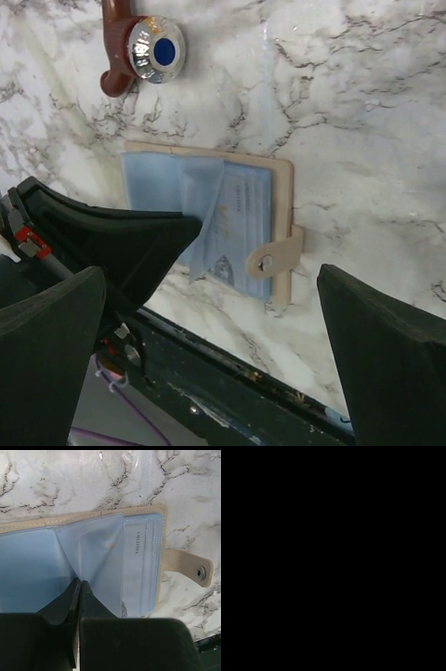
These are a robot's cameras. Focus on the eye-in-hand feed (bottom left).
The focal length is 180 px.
(1) how wide would u say the strap at pixel 190,566 is
[centimeters]
Solution: 2 centimeters.
